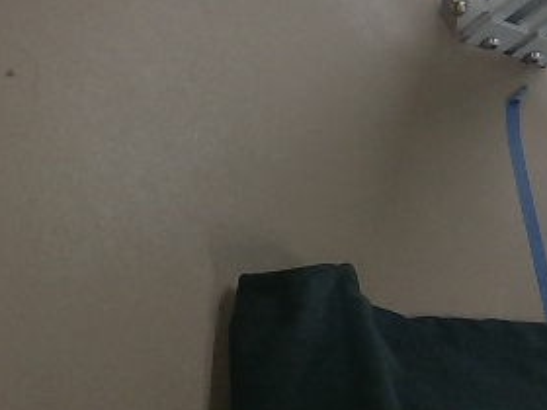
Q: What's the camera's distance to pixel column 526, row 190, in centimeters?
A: 49.1 cm
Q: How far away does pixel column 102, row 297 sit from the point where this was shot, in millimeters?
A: 331 mm
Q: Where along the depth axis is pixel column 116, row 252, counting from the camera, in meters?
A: 0.342 m
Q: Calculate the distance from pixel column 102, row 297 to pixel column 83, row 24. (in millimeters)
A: 121 mm
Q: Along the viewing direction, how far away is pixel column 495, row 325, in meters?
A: 0.432 m
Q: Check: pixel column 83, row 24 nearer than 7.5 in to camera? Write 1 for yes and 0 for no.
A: 0
